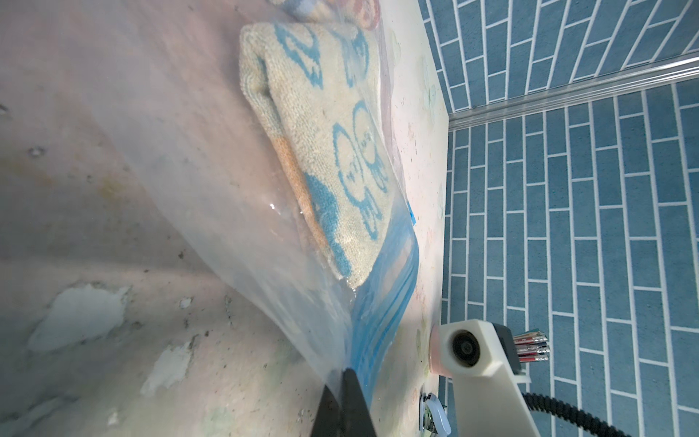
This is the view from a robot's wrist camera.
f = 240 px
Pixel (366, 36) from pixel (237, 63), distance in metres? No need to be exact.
0.13 m
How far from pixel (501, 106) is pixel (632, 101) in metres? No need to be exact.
0.24 m
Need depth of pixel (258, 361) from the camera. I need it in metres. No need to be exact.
0.13 m
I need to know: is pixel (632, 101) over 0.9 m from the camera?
No
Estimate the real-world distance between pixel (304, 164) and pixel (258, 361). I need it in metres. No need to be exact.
0.10 m
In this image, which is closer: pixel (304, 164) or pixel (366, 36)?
Pixel (304, 164)
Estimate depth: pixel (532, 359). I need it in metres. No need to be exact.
0.41 m
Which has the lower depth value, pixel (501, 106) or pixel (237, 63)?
Pixel (237, 63)
